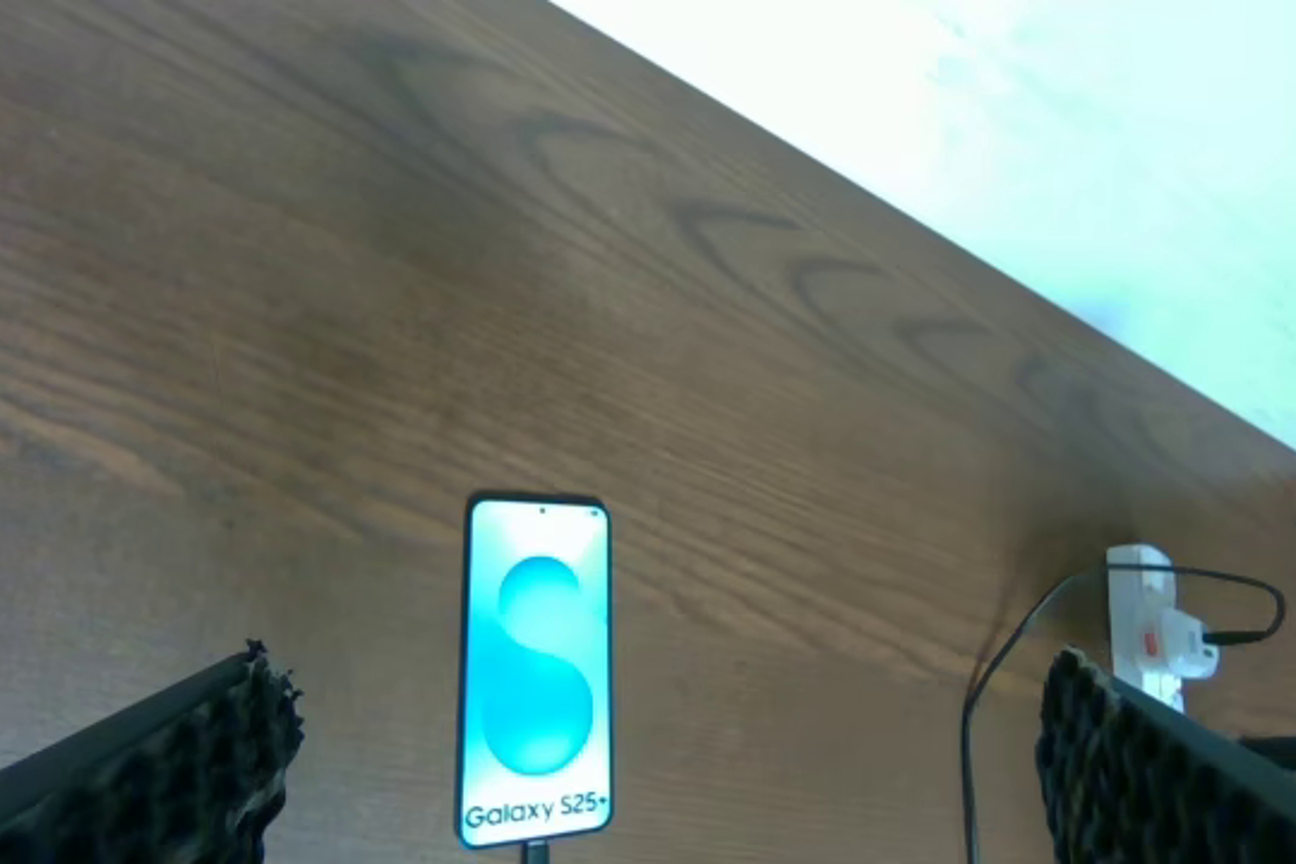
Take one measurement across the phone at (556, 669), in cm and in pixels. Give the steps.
Real size ≈ 7.4 cm
Endpoints: (462, 669), (610, 669)
Size in the image = 610 − 462 = 148 px
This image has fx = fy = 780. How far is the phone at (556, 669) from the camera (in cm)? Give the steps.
Distance from the camera = focal length × real size ÷ size in the image = 780 × 7.4 ÷ 148 = 39.0 cm
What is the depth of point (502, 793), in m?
0.35
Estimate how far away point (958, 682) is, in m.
0.53
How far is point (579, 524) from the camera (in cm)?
40.4
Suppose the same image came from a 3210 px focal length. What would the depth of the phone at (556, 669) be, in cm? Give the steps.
Distance from the camera = focal length × real size ÷ size in the image = 3210 × 7.4 ÷ 148 = 160.5 cm
